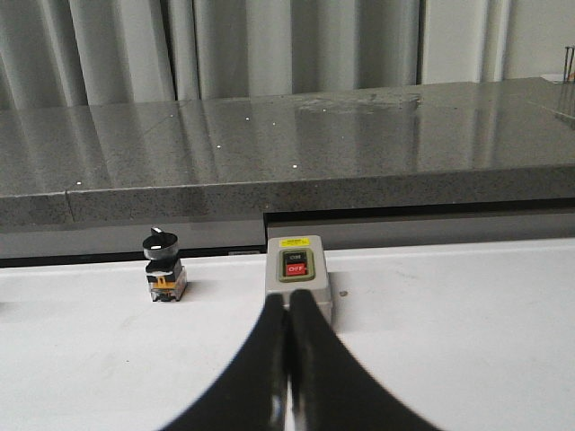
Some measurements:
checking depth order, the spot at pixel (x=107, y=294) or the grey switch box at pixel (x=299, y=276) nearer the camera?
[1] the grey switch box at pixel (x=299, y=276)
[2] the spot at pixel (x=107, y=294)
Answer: [1] the grey switch box at pixel (x=299, y=276)
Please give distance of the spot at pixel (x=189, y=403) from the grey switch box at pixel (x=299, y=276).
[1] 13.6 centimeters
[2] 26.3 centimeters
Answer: [1] 13.6 centimeters
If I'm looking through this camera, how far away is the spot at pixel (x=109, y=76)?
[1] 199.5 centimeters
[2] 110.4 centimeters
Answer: [2] 110.4 centimeters
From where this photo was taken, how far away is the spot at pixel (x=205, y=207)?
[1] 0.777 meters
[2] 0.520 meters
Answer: [2] 0.520 meters
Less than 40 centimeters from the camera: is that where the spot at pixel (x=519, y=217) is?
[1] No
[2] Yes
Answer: [1] No
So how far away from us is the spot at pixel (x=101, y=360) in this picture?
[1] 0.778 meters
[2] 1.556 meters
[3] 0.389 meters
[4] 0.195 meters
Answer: [3] 0.389 meters
